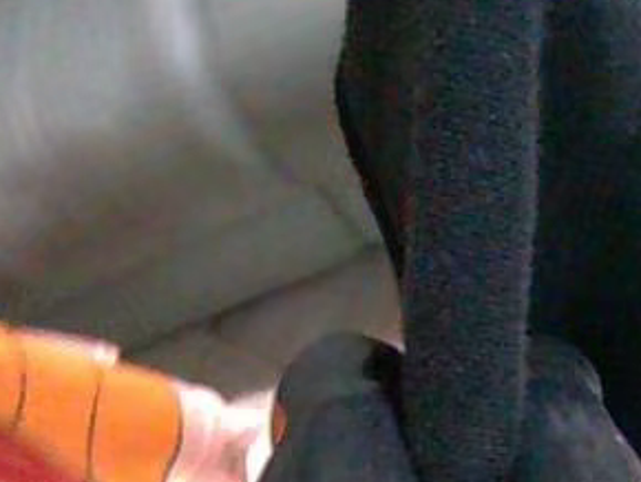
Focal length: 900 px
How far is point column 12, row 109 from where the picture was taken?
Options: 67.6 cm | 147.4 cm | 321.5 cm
67.6 cm
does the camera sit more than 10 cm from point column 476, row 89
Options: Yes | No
No
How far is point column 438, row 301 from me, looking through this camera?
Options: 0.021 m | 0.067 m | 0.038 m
0.067 m
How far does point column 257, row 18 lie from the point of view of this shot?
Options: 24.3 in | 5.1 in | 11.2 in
24.3 in
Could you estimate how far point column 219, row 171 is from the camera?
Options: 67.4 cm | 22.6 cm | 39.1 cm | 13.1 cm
67.4 cm
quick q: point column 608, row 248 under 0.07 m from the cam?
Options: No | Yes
No
